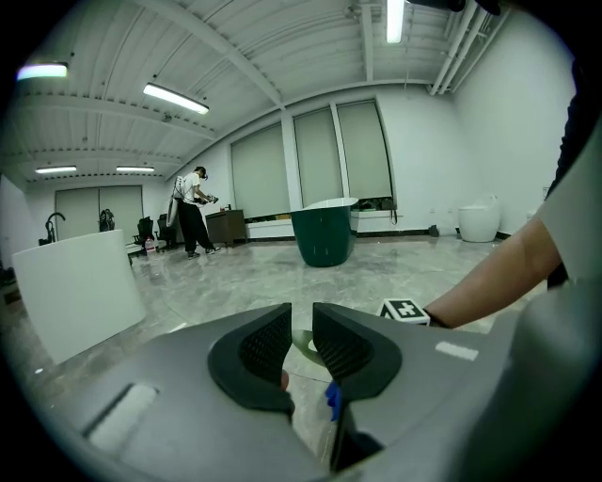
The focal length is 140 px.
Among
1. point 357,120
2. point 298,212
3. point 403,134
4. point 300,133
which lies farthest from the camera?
point 300,133

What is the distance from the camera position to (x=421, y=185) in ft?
5.90

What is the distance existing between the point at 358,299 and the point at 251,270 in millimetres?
1015

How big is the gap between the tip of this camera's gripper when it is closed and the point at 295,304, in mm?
706

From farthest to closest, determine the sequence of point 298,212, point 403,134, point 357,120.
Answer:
point 357,120 → point 403,134 → point 298,212

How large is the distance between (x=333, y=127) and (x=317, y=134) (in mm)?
326

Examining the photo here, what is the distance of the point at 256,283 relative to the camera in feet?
3.39

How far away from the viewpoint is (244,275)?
121.5cm

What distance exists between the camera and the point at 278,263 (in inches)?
58.45

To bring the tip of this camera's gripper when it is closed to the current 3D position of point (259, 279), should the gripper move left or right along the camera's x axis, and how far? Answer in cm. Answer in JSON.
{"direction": "left", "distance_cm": 37.4}

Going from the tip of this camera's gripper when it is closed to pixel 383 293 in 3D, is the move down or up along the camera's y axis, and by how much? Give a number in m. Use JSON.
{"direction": "down", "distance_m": 0.266}

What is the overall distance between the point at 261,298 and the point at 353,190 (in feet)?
7.39

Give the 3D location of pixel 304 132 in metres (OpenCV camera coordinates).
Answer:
(0.018, -2.075, 2.426)

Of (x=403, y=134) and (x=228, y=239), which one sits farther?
(x=228, y=239)

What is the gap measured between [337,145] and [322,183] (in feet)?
2.42

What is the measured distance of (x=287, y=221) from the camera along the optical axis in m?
2.72

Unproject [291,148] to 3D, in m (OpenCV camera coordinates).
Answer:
(-0.234, -1.705, 2.450)

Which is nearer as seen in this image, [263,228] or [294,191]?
[294,191]

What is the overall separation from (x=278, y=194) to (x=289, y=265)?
6.338 ft

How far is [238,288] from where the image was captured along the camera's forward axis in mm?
971

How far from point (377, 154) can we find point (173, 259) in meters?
4.12

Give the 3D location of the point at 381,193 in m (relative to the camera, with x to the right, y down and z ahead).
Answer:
(1.336, -0.750, 2.194)

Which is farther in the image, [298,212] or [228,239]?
[228,239]

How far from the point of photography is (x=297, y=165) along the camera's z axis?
2570mm

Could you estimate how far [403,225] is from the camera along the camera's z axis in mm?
2004

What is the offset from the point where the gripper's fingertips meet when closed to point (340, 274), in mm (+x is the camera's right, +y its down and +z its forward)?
(272, 231, 935)

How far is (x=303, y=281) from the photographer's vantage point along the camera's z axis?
99.8cm
